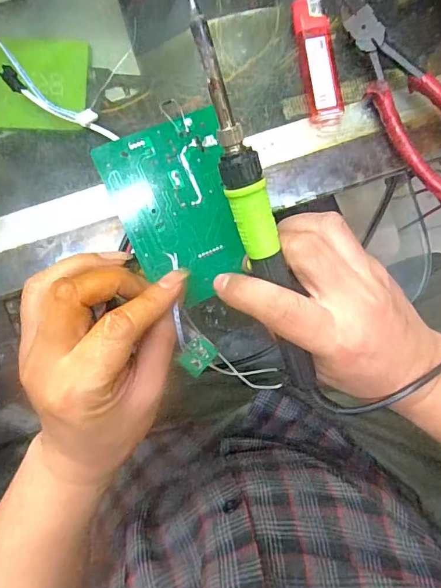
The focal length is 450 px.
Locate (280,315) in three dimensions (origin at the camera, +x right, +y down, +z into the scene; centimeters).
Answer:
(3.2, 1.1, 23.3)

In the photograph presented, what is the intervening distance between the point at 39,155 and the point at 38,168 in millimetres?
11

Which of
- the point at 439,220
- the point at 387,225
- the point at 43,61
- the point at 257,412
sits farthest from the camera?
the point at 439,220

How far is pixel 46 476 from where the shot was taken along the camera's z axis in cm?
29.3

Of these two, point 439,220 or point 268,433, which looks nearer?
point 268,433

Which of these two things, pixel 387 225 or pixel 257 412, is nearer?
pixel 387 225

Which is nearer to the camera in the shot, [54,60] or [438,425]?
[438,425]

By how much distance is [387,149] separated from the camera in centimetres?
30.4

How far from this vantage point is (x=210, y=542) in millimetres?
312

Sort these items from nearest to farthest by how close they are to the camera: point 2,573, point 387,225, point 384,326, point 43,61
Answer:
point 384,326 < point 2,573 < point 43,61 < point 387,225

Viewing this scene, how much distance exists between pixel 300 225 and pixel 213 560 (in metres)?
0.226

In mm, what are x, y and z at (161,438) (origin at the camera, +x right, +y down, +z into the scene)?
(-64, 158, 490)

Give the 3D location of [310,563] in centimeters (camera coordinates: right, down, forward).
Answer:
(6.0, 18.0, 29.6)

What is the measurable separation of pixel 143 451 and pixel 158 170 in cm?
32.0

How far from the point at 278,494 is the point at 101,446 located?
15.6 centimetres

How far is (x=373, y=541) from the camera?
0.314 m

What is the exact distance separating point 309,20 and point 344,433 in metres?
0.390

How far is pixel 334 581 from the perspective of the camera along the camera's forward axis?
0.287 metres

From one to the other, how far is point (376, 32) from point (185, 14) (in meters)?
0.178

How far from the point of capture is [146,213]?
0.930 feet

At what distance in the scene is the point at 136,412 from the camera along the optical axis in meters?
0.267

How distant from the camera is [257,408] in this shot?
1.576 ft

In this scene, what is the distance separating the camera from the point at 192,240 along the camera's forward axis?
0.946 feet
